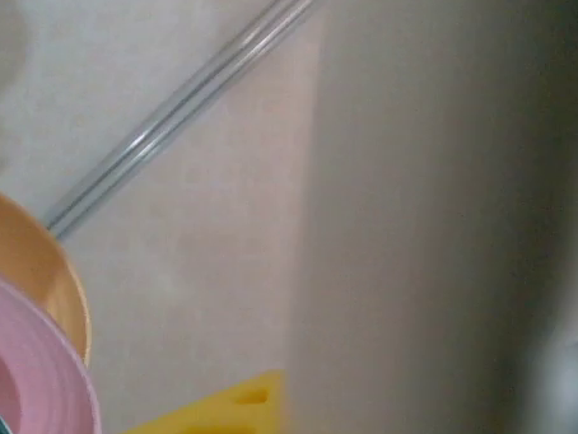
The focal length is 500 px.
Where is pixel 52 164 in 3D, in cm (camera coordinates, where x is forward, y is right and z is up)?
(63.5, -29.7, 6.5)

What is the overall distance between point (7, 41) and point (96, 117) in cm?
18.0

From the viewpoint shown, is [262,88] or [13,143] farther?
[262,88]

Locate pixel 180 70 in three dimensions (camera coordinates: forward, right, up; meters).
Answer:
(0.667, -0.143, 0.191)

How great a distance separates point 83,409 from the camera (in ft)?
0.67

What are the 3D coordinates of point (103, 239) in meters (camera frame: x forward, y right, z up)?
(0.731, -0.270, -0.034)

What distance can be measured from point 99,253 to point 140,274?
7.0 centimetres

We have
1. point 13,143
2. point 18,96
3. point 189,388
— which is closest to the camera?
point 18,96

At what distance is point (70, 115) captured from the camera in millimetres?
583

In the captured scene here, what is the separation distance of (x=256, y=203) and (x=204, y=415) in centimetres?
63.6

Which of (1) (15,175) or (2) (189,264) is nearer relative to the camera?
(1) (15,175)

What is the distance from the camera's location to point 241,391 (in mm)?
81

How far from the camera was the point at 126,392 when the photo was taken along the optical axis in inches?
27.44

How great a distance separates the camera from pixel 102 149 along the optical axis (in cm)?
68.7

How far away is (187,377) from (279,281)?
18.6 centimetres

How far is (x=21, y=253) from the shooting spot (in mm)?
246

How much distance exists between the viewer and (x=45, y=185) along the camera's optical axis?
2.162 feet

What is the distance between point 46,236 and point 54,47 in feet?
1.00

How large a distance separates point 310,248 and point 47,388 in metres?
0.48

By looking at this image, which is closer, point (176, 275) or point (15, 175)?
point (15, 175)

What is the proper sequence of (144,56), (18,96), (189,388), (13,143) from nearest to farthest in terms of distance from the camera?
(18,96)
(13,143)
(144,56)
(189,388)

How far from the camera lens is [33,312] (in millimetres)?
179

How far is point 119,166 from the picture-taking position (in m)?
0.71
